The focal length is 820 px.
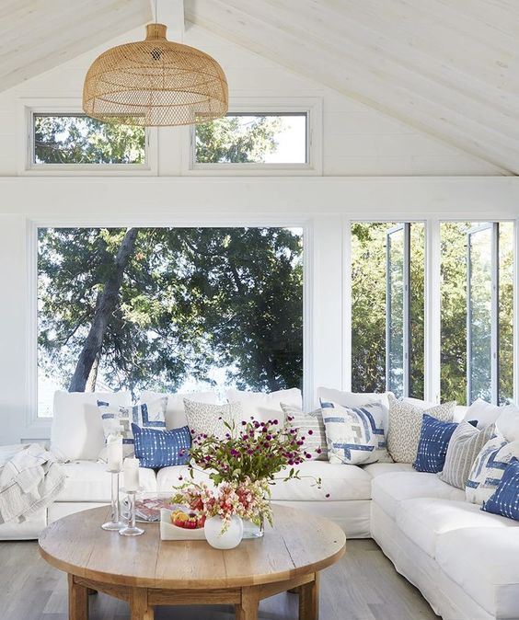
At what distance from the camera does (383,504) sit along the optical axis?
493 cm

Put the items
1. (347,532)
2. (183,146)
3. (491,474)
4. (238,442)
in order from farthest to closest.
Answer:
1. (183,146)
2. (347,532)
3. (491,474)
4. (238,442)

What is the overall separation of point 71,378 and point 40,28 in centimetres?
267

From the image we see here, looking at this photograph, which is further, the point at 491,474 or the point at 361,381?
the point at 361,381

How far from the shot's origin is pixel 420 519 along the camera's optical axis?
406cm

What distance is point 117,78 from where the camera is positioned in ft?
13.0

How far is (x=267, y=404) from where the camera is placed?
593 cm

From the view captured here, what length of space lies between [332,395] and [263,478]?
254 centimetres

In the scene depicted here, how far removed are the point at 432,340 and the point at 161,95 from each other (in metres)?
3.17

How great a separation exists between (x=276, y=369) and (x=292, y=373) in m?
0.13

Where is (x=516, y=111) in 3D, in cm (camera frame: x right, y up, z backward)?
(161, 124, -512)

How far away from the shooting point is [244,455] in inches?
138

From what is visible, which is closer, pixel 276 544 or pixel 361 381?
pixel 276 544

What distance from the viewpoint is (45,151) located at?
650 centimetres

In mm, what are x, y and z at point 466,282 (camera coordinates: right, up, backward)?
(1667, 219, -6594)

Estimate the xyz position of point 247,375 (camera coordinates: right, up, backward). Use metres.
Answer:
(-0.09, -0.53, -6.62)

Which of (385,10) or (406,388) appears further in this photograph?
(406,388)

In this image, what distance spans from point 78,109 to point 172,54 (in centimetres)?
292

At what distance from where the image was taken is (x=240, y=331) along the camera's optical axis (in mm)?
6633

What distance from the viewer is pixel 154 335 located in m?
6.60

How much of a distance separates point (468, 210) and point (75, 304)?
3.24 metres

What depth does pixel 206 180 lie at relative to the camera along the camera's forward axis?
21.1 ft

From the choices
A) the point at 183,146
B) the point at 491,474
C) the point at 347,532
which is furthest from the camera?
the point at 183,146
